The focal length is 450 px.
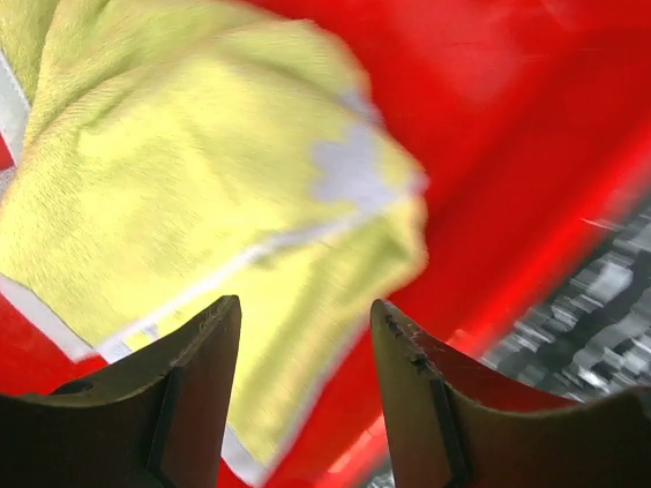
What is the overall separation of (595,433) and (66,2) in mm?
235

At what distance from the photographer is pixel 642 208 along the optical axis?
0.976 feet

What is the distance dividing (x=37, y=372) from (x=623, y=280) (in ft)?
1.254

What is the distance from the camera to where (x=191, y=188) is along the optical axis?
0.213 metres

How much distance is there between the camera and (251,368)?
26.3 cm

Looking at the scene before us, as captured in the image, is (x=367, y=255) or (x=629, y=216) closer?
(x=367, y=255)

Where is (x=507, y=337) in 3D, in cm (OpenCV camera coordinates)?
(12.4, 6.4, 30.9)

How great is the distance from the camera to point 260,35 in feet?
0.628

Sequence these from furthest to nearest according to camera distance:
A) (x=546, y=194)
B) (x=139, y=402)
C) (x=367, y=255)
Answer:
1. (x=367, y=255)
2. (x=546, y=194)
3. (x=139, y=402)

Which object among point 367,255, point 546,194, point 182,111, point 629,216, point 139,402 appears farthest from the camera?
point 629,216

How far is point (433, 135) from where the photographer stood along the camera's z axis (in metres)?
0.255

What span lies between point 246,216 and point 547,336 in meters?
0.229

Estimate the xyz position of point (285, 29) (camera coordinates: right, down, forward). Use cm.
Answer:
(-1.7, -9.2, 19.4)

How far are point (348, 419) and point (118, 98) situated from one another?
0.641 feet

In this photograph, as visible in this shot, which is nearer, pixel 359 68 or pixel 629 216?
pixel 359 68

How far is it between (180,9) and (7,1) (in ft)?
0.228

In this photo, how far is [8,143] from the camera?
0.676ft

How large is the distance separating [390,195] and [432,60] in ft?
0.272

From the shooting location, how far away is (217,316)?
0.400ft

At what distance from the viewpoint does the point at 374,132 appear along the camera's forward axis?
0.210 metres

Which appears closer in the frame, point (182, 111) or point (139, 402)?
point (139, 402)

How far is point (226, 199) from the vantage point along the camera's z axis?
214 mm

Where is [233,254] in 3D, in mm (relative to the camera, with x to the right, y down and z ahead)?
(-48, 5, 232)
